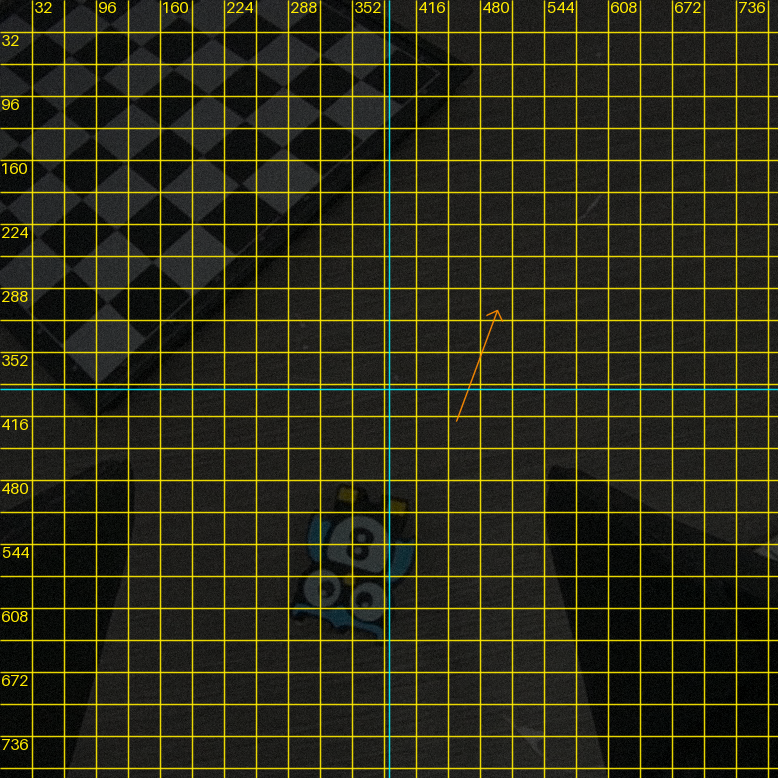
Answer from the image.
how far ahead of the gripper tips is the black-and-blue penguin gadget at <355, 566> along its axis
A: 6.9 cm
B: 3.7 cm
A

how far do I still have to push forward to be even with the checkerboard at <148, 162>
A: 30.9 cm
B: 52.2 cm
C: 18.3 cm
A

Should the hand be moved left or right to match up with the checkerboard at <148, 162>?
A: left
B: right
A

